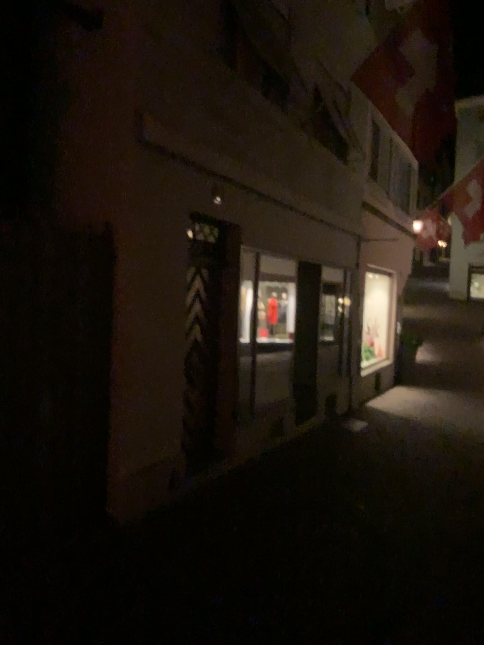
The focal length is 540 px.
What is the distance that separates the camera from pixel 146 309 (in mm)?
4129

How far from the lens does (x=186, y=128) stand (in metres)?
4.45

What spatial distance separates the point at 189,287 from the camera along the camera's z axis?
15.5ft

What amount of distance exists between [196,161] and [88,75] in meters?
1.05

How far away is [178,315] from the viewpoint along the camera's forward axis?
460 centimetres

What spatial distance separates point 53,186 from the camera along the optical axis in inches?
164

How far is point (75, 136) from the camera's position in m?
4.07

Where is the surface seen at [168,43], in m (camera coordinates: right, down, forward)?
(-0.57, -2.15, 4.27)

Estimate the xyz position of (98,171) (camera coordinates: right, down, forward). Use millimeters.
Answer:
(-1052, -1063, 4000)

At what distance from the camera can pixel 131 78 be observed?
12.7 feet

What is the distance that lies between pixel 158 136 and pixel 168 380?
194 cm

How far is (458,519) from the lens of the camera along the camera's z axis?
4555 mm

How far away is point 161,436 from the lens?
4449mm

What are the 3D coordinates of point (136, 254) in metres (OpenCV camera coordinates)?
(-0.77, -0.45, 3.97)
